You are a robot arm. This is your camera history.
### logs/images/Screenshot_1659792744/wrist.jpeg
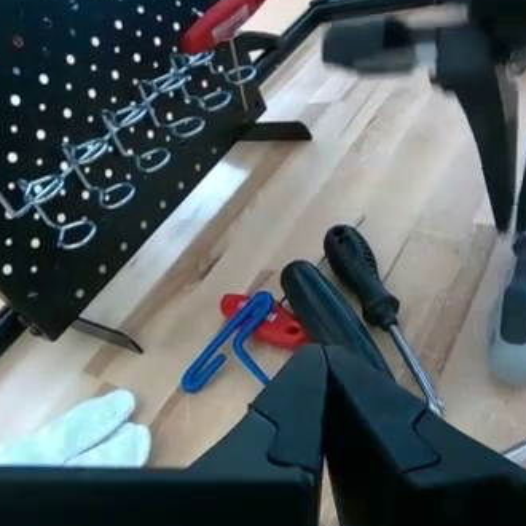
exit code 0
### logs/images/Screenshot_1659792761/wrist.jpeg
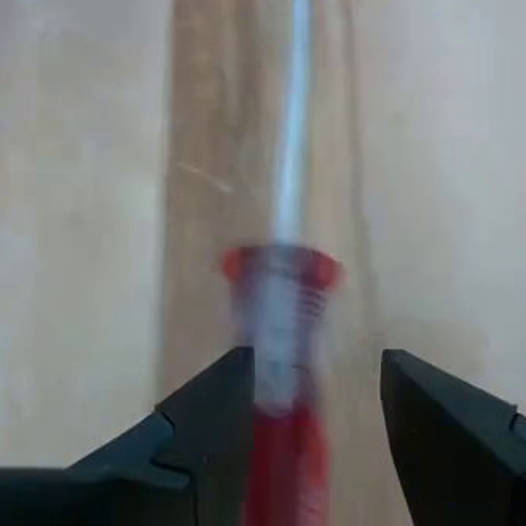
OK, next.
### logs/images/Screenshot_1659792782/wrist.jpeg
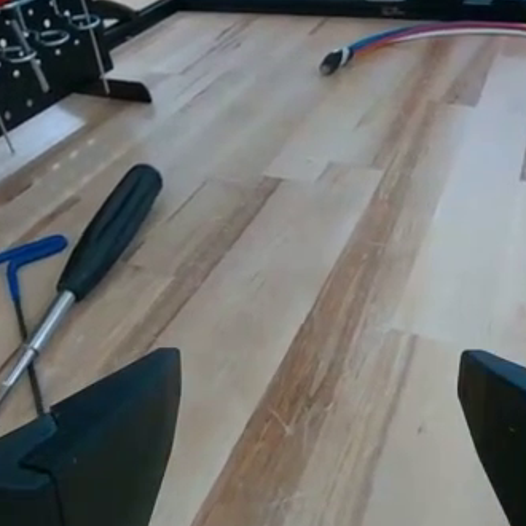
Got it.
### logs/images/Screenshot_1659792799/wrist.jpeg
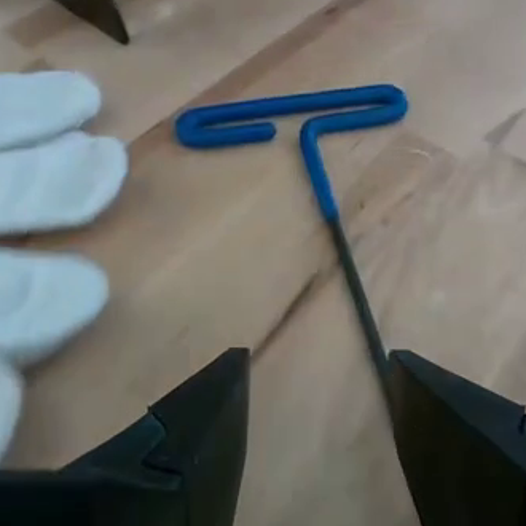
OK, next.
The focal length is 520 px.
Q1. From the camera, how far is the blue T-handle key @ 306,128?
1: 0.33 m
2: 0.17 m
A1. 2

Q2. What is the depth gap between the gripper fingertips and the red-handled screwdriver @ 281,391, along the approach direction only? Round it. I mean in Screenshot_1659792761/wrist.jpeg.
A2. 0.02 m.

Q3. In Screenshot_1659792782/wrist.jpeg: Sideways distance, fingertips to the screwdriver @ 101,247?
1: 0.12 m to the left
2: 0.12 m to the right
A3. 1

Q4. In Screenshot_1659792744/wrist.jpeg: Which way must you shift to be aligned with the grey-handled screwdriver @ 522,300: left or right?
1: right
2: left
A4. 1

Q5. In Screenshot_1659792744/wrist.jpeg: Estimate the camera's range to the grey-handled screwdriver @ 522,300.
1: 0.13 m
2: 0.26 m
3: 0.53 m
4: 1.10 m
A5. 2

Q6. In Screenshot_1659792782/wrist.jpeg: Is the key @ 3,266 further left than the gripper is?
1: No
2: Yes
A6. 2

